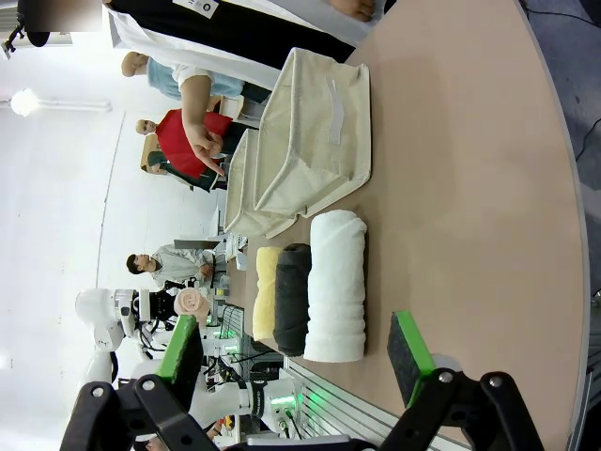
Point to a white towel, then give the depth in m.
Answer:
(x=336, y=282), 0.44 meters
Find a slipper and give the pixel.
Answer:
The camera can't see the slipper from here.
